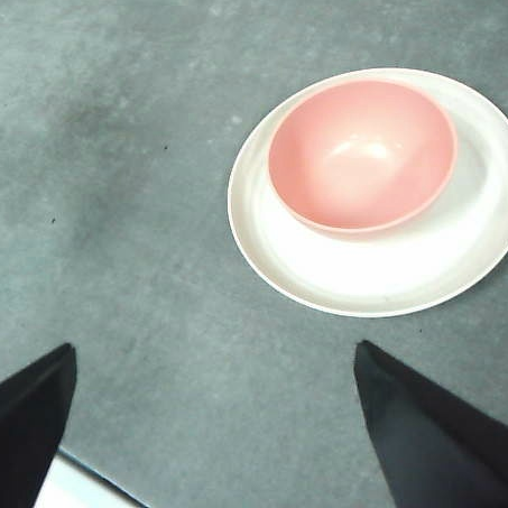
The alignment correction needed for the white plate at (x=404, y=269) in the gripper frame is 0.127 meters right and 0.072 meters down.
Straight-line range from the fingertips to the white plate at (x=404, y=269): 0.252 meters.
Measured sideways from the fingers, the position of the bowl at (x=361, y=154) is 0.113 meters right.
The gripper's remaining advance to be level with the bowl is 0.285 meters.
